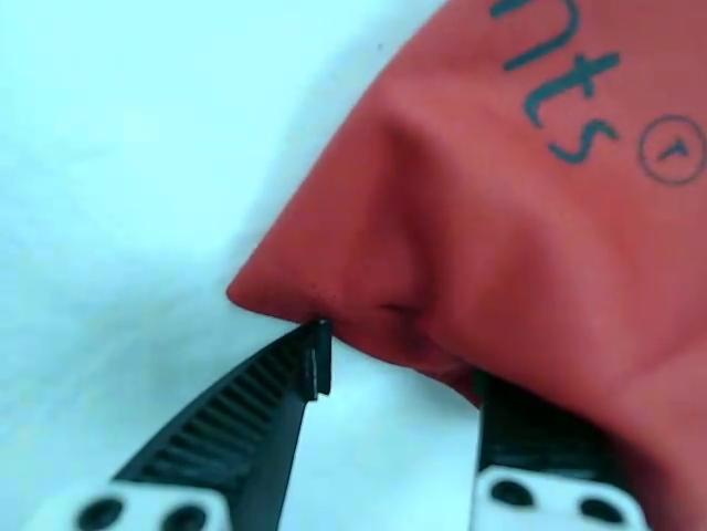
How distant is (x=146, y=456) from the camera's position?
85 millimetres

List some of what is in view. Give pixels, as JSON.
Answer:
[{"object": "red shirt", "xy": [519, 221]}]

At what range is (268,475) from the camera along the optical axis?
90 mm

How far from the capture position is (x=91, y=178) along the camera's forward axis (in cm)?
10.7

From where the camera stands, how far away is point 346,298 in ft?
0.380

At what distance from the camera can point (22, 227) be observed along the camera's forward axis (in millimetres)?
111

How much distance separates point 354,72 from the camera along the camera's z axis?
0.099 m

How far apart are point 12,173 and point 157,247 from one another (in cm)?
3.3

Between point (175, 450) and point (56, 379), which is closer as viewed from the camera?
point (175, 450)

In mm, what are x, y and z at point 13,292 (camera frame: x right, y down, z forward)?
(-80, 6, 118)

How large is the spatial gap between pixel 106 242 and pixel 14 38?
0.143 feet

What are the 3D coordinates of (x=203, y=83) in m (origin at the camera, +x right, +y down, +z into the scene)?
(-0.030, -0.036, 0.099)

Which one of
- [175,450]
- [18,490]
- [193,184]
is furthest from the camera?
[18,490]

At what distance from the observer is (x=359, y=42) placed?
96 millimetres

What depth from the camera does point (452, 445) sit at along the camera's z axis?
0.141 m

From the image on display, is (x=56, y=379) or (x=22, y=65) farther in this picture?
(x=56, y=379)

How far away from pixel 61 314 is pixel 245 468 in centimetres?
6.8

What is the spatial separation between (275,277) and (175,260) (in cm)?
2.4
